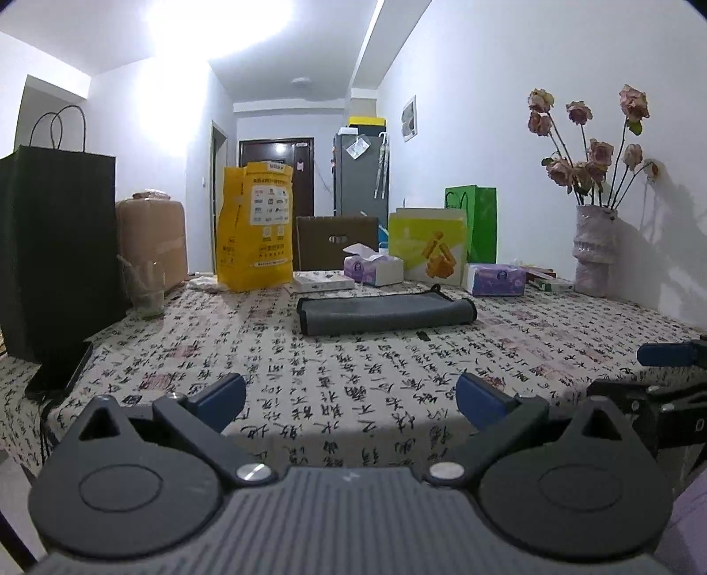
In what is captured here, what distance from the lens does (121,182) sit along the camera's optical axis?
246.1 centimetres

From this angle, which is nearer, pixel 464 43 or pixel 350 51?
pixel 464 43

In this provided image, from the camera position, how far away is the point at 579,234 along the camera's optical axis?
71.0 centimetres

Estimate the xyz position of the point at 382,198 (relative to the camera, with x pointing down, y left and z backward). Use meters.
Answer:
(-1.026, -0.330, -3.415)

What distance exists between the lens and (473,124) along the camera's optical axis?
1480 mm

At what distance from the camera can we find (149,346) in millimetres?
418

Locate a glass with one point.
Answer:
(148, 288)

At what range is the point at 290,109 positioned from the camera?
14.322 ft

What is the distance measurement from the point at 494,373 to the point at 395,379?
0.12 m

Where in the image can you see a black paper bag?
(53,248)

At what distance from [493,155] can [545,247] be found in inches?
22.08

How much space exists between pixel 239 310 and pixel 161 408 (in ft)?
1.82

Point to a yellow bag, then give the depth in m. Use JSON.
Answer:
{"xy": [255, 226], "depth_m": 0.729}

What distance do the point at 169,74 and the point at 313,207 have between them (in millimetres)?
3049

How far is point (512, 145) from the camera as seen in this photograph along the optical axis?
117.0 cm

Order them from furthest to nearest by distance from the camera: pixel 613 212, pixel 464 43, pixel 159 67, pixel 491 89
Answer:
pixel 159 67, pixel 464 43, pixel 491 89, pixel 613 212

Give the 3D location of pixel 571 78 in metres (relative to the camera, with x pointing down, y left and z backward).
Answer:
(-0.713, -0.724, -0.727)

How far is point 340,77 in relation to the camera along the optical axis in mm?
3512

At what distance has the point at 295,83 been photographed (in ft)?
12.11

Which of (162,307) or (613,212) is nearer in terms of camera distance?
(162,307)

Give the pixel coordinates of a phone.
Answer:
(60, 367)

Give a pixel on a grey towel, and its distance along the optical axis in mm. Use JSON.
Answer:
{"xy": [385, 315], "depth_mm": 506}
